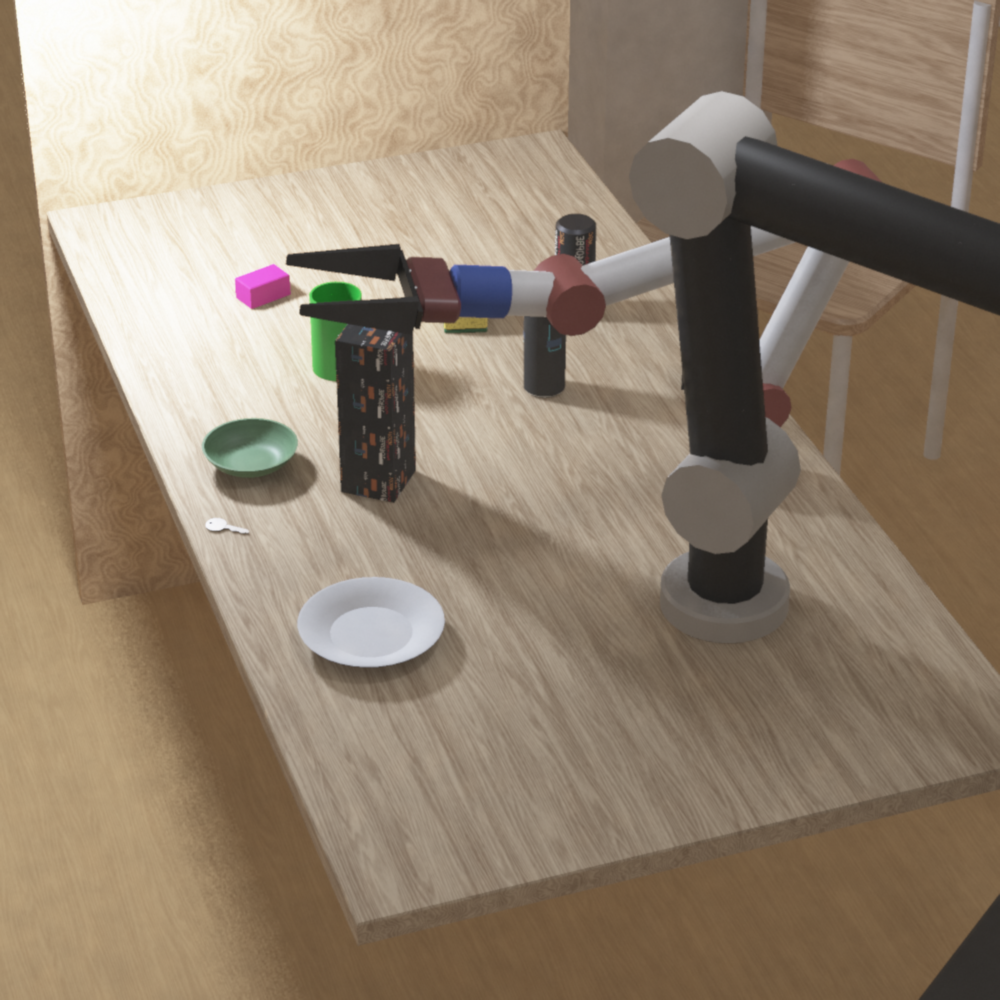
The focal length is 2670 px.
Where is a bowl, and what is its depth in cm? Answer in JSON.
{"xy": [250, 446], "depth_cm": 324.7}
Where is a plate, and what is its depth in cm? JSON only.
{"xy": [371, 621], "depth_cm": 296.1}
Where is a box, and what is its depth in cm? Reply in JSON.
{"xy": [375, 411], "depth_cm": 309.0}
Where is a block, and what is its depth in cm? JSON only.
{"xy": [262, 286], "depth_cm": 351.3}
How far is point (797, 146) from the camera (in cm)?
539.5
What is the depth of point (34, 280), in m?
4.95
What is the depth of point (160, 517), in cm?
409.0
